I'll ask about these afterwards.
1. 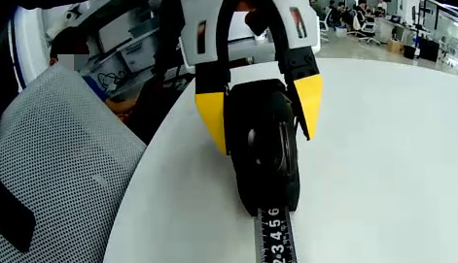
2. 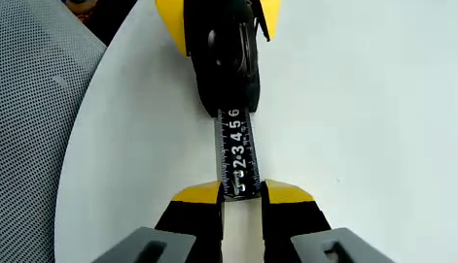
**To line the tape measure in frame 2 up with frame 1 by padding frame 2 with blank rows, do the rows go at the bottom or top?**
top

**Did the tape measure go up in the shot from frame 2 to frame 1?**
no

